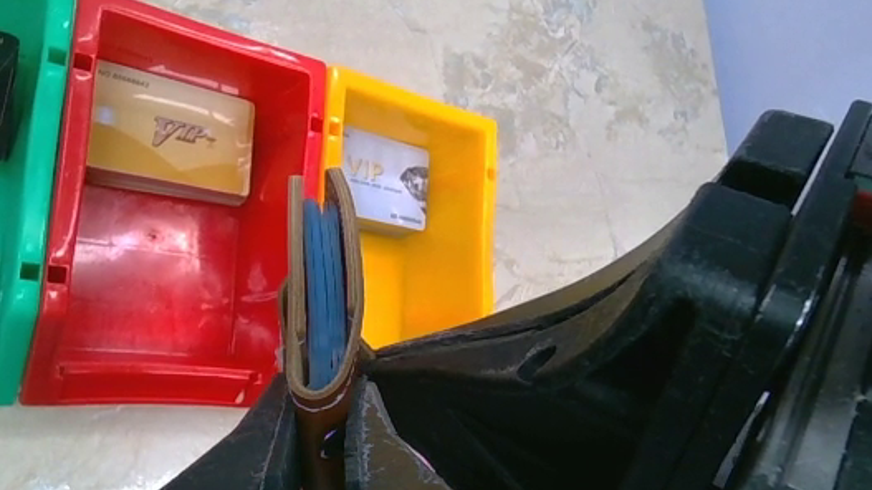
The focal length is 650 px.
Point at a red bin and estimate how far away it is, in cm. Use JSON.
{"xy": [161, 285], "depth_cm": 35.1}
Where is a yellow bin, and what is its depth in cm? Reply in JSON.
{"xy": [429, 278], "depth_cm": 41.5}
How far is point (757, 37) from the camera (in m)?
0.662
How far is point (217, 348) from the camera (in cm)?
36.5
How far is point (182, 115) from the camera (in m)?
0.333
